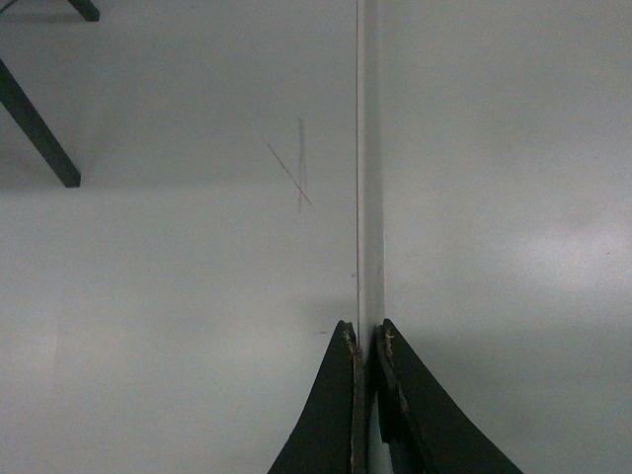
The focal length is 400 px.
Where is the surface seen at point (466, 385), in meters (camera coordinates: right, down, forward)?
(0.039, 0.038, 0.110)

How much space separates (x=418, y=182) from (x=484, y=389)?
0.062 metres

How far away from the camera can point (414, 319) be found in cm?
11.4

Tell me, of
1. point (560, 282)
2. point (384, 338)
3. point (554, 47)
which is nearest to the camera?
point (384, 338)

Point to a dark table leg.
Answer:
(35, 128)

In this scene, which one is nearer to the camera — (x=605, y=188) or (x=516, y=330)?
(x=516, y=330)

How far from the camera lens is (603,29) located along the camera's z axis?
13.8 centimetres

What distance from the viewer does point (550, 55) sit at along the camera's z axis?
13.0 cm

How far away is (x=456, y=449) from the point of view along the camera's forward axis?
0.062 m

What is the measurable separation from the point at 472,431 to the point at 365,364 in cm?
3.2

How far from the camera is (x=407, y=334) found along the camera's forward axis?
11.3 cm

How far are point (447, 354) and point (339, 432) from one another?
0.057m

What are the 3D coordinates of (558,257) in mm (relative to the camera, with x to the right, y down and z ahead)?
(65, 3, 110)

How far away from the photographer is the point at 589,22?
0.139 meters

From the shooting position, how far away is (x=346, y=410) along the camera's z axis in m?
0.069

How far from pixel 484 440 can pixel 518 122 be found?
0.096 meters

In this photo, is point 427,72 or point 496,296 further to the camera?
point 427,72

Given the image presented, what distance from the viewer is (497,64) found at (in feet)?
0.409
